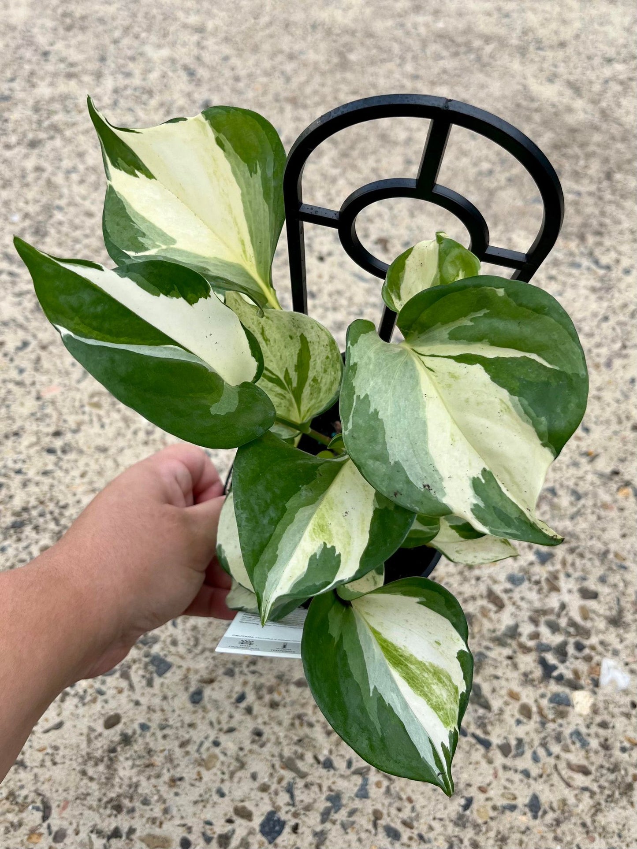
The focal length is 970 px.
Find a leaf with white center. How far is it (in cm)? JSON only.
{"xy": [465, 404], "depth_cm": 42.7}
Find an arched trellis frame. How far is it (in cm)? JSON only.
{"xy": [415, 186], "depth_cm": 48.8}
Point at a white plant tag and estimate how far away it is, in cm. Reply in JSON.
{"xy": [264, 636], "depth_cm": 57.4}
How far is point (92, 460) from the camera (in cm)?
78.5
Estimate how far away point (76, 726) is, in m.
0.675
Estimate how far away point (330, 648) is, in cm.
52.0
